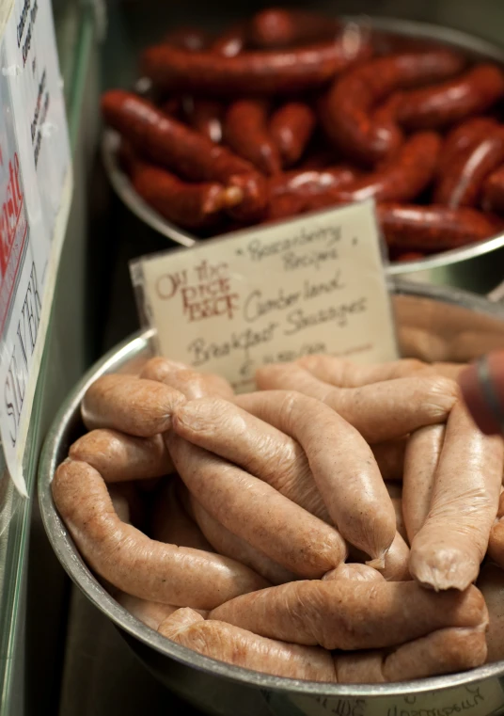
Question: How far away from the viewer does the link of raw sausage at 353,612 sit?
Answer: around 18 inches

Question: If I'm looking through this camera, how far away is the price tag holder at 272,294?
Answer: around 24 inches

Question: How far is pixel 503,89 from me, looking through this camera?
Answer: around 32 inches

